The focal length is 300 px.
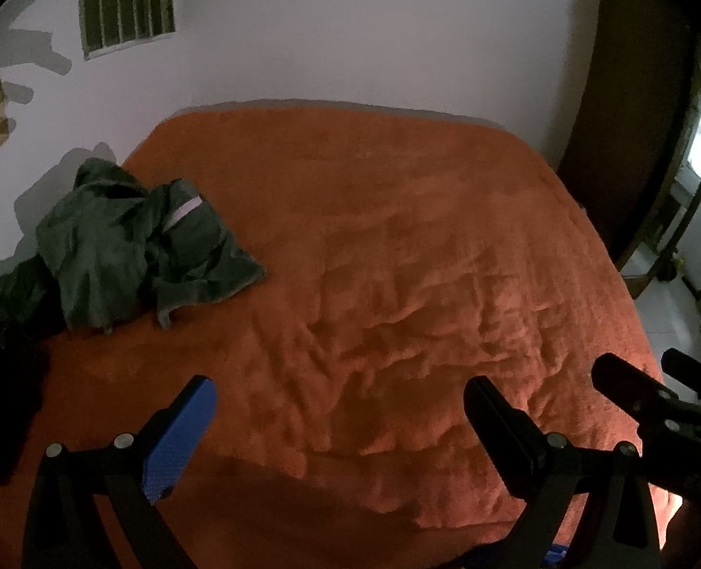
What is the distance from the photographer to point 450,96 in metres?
1.02

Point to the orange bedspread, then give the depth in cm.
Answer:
(391,262), 47.4 cm

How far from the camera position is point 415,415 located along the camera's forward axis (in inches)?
12.58

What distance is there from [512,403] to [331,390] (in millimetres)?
238

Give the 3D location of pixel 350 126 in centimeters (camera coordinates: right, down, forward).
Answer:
(0.3, -49.1, 83.2)

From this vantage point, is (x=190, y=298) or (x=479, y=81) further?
(x=479, y=81)

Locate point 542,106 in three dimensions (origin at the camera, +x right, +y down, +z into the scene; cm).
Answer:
(90.1, -82.8, 98.0)

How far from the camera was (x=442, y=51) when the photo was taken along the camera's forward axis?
876 mm

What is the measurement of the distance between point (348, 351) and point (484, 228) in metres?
0.38

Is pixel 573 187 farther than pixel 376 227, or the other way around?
pixel 573 187

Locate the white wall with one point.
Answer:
[343, 36]

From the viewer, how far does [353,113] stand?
901 mm

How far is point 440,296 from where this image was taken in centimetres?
43.6

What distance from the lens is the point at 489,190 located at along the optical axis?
644mm

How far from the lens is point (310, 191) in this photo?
58.9cm

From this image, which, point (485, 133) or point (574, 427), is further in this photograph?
point (485, 133)

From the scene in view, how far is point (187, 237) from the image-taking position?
1.299 feet

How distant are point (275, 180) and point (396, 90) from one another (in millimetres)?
787

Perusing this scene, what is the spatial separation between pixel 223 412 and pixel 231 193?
1.506ft
